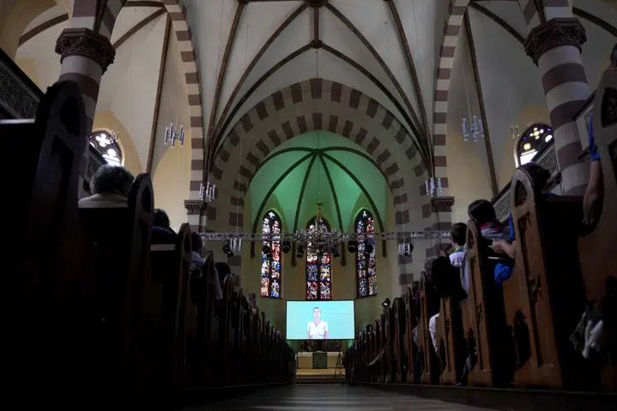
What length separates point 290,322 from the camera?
71.1ft

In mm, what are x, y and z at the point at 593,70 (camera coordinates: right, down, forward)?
(7417, -3506, 12402)

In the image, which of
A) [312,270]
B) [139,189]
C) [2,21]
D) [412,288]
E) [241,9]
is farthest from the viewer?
[312,270]

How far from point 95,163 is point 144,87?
21.8 ft

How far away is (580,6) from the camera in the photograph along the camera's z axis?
11776 mm

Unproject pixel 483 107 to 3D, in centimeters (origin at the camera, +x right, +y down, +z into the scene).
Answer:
(529, -295, 1438)

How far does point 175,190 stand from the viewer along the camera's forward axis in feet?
51.4

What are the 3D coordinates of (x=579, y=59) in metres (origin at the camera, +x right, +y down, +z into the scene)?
(4.44, -2.39, 7.80)

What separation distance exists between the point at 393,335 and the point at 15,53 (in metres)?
10.1

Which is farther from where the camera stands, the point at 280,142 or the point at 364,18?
the point at 280,142

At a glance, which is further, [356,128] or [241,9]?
[356,128]

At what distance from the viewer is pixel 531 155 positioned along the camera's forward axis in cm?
1371

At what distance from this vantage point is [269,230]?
22.7 m

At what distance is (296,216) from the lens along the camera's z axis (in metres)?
23.5

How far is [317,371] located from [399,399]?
654 inches

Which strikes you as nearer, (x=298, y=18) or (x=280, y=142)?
(x=298, y=18)

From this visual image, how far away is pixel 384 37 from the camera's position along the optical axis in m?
13.8

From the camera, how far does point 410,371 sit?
5.77 m

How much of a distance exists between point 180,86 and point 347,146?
8.28m

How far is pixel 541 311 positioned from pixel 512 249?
1.64 ft

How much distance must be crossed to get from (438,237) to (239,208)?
6480 millimetres

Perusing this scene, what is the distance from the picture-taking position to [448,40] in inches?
499

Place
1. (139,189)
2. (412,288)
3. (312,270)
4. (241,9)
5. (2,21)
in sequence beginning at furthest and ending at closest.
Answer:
(312,270) > (241,9) > (2,21) > (412,288) > (139,189)
